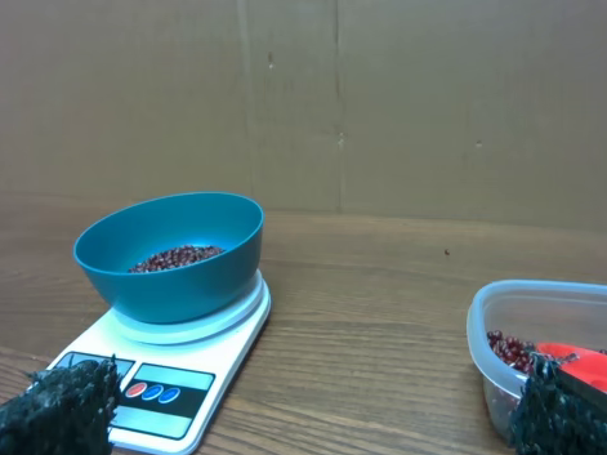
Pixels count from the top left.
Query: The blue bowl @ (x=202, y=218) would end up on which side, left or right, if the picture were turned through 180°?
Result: right
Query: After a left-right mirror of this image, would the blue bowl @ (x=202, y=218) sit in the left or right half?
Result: right
